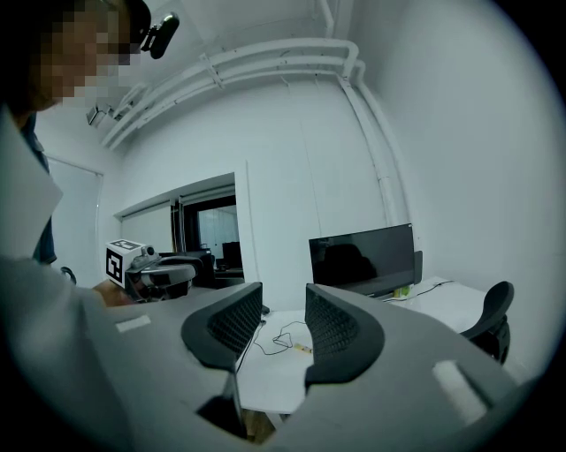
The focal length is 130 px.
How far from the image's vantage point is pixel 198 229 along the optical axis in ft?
4.044

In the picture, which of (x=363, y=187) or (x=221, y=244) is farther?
(x=221, y=244)

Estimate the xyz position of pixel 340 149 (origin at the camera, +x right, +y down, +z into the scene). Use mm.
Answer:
(449, -570, 927)

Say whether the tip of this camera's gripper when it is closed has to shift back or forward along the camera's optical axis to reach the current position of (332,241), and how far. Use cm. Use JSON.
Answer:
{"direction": "forward", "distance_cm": 55.3}

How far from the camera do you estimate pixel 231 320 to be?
0.064 metres

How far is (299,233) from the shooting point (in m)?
0.910

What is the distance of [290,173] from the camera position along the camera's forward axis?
943 mm

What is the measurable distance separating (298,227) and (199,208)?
101.6 cm

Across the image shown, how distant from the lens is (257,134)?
98.7 centimetres

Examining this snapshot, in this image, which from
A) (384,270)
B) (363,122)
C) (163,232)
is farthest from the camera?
(163,232)

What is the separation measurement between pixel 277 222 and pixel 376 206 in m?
0.747

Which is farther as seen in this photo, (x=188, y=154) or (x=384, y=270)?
(x=188, y=154)

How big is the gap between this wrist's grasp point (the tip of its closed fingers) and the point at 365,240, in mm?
691

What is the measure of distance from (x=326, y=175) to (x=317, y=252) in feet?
1.896

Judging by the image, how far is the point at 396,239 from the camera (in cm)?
60.6

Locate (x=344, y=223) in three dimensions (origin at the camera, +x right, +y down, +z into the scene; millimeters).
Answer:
(433, 11, 890)

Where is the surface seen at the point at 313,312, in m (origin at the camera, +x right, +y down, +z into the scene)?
(0.024, 0.071, 0.092)

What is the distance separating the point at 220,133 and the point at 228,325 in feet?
4.583

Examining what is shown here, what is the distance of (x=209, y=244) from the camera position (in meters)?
1.207

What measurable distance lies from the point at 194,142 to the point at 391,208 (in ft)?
5.807

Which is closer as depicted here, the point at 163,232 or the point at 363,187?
the point at 363,187

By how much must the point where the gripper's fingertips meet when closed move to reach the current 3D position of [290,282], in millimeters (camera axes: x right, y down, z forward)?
(62, 372, 779)

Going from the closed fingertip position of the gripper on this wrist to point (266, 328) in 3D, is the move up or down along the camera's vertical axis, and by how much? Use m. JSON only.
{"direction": "down", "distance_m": 0.531}

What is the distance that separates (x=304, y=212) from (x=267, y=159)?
0.494 meters

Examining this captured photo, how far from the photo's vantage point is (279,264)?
2.960 feet

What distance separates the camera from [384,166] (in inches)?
31.66

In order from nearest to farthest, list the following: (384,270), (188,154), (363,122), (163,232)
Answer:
(384,270)
(363,122)
(188,154)
(163,232)
